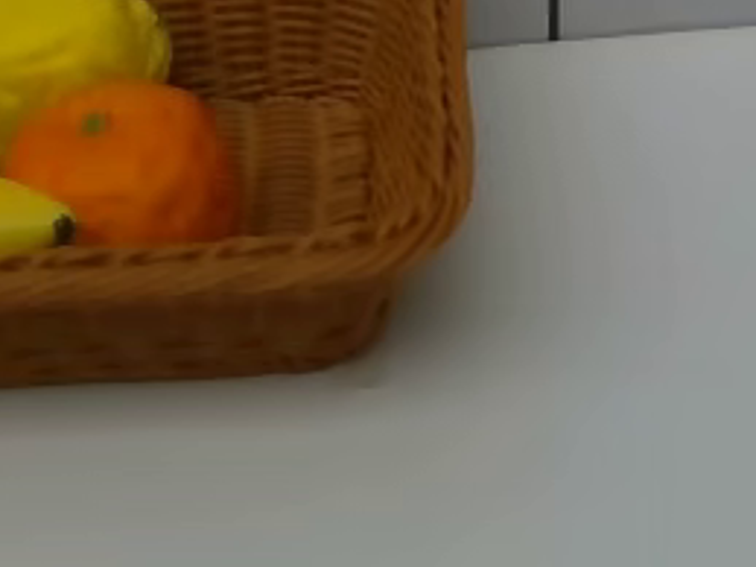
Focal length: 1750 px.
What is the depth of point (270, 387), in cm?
56.1
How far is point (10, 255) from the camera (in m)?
0.524
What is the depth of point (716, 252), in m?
0.582
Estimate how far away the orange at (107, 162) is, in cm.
53.7
